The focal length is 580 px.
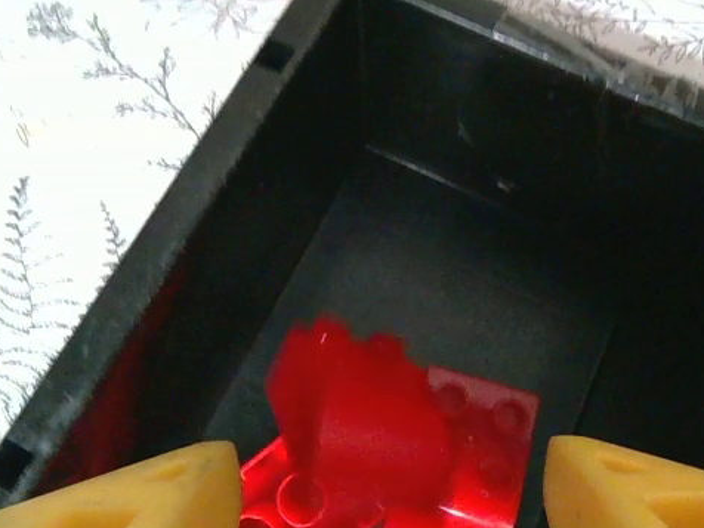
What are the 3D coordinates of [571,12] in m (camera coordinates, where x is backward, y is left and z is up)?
(-0.210, -0.083, 0.095)

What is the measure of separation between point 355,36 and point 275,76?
0.090ft

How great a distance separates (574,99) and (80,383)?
0.11 m

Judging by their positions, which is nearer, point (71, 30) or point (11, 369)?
point (11, 369)

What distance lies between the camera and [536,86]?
12.4 centimetres

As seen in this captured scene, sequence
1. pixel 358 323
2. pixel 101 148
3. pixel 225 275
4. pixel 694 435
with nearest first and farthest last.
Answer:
pixel 694 435 → pixel 225 275 → pixel 358 323 → pixel 101 148

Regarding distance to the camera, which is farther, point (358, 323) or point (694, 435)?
point (358, 323)

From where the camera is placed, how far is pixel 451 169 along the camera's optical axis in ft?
0.59

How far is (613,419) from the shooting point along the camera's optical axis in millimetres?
153

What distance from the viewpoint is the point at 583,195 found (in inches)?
5.95

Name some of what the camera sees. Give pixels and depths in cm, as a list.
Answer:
- red bricks (382, 440): 13.8 cm
- black bin (249, 188): 12.4 cm

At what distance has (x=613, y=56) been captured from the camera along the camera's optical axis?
116 mm

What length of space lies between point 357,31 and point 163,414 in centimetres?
10.1

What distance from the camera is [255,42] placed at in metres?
0.21

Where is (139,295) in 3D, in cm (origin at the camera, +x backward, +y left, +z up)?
(-10.7, 3.8, -0.6)

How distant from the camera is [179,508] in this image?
0.07 m

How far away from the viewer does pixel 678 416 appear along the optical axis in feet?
0.38
